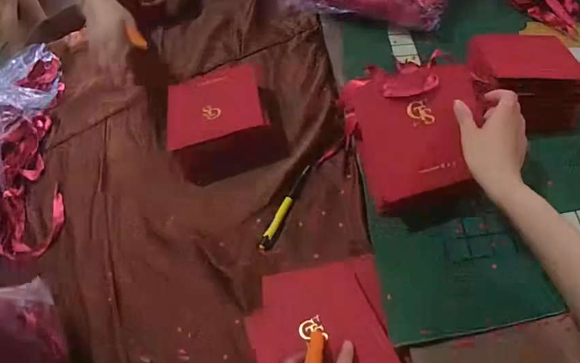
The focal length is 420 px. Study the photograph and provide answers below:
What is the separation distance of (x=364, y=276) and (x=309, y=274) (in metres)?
0.067

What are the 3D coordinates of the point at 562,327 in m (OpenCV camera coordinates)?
(0.289, 0.158, 0.365)

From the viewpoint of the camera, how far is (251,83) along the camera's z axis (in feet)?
2.055

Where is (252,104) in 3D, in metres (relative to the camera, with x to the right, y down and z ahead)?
(-0.055, -0.107, 0.589)

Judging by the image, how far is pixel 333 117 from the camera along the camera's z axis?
615 mm

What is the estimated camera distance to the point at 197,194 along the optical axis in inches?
23.23

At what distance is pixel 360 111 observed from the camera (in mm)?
502

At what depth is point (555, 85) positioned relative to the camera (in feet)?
1.719

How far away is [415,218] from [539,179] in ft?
0.589

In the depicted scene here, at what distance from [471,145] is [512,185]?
0.208 feet

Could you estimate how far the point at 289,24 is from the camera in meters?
0.769

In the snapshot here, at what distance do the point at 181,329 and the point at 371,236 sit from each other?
0.259m

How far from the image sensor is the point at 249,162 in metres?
0.602

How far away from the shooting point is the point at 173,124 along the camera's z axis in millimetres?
602

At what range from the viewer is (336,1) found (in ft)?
2.334

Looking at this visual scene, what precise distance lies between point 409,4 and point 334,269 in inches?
17.89

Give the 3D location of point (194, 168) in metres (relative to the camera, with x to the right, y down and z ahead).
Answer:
(-0.144, -0.021, 0.622)
